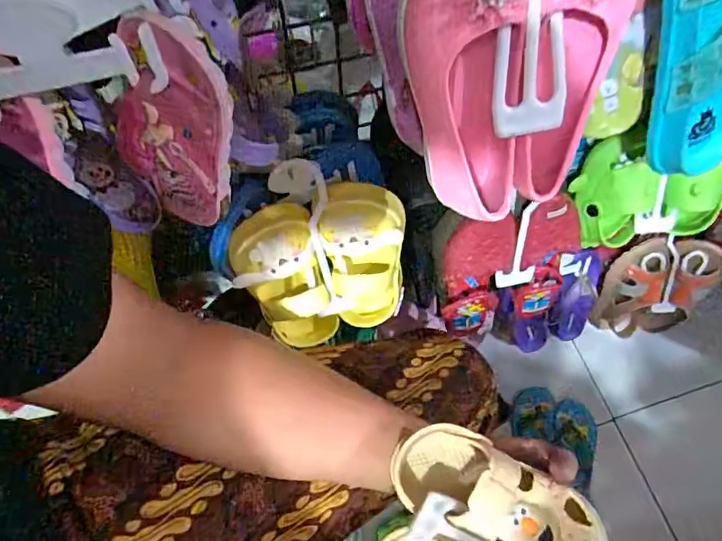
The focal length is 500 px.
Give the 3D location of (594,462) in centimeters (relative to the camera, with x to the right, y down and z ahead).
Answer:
(46.4, 38.3, 97.6)

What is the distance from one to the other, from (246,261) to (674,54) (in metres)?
0.346

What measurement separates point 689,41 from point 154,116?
323mm

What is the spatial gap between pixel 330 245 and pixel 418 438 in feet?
0.601

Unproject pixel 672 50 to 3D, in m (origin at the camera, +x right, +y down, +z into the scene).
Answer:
(0.194, -0.136, 0.308)

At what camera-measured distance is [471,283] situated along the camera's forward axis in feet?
1.730

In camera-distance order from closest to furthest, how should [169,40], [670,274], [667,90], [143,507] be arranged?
1. [169,40]
2. [667,90]
3. [143,507]
4. [670,274]

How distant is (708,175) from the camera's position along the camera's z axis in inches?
18.16

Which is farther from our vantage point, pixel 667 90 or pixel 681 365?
pixel 681 365

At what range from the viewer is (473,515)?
29.9cm

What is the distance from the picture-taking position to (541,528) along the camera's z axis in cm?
29.3

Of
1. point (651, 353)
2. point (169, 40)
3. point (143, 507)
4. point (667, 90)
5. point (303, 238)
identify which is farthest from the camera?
point (651, 353)

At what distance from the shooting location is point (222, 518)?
1.248 feet

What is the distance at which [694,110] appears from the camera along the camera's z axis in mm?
322

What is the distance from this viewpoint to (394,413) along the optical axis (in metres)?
0.396

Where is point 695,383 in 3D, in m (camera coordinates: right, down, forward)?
(0.676, 0.228, 0.984)

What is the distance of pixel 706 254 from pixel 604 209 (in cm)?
38.7

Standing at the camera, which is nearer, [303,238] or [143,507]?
[143,507]

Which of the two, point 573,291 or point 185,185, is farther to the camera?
point 573,291

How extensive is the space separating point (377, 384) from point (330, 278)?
10.6 centimetres

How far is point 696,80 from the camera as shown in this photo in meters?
0.309

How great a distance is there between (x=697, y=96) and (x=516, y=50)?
0.144m

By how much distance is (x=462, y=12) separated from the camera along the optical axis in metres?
0.236
